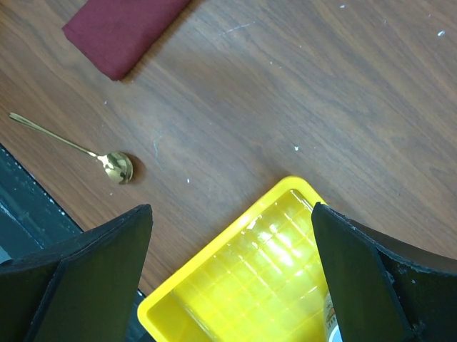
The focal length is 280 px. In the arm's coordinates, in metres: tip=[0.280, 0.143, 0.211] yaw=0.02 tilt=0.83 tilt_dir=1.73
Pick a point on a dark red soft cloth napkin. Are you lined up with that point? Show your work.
Dark red soft cloth napkin: at (113, 31)
Where the gripper would land if lowered vertically: (257, 180)
Error right in the picture ≈ -0.171 m
Error up in the picture ≈ 0.176 m
Picture right, in the arm's axes = (cos(yaw), sin(yaw)) = (cos(0.02), sin(0.02)) = (1.000, 0.020)
Picture up, in the arm's axes = (-sin(yaw), cos(yaw)) = (-0.020, 1.000)
Move = error right * picture right + error up * picture up = -0.171 * (1.000, 0.020) + 0.176 * (-0.020, 1.000) = (-0.175, 0.173) m
New position = tip + move = (0.280, 0.143) + (-0.175, 0.173) = (0.105, 0.316) m
Length of the move = sqrt((-0.175)^2 + 0.173^2) = 0.246 m
Lined up (within 0.02 m)? 0.246 >= 0.02, so no
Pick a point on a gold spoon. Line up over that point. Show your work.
Gold spoon: at (118, 165)
Where the gripper would land if lowered vertically: (257, 180)
Error right in the picture ≈ -0.174 m
Error up in the picture ≈ 0.016 m
Picture right, in the arm's axes = (cos(yaw), sin(yaw)) = (cos(0.02), sin(0.02)) = (1.000, 0.020)
Picture up, in the arm's axes = (-sin(yaw), cos(yaw)) = (-0.020, 1.000)
Move = error right * picture right + error up * picture up = -0.174 * (1.000, 0.020) + 0.016 * (-0.020, 1.000) = (-0.174, 0.013) m
New position = tip + move = (0.280, 0.143) + (-0.174, 0.013) = (0.106, 0.156) m
Length of the move = sqrt((-0.174)^2 + 0.013^2) = 0.174 m
Lined up before moving (within 0.02 m)? 0.174 >= 0.02, so no
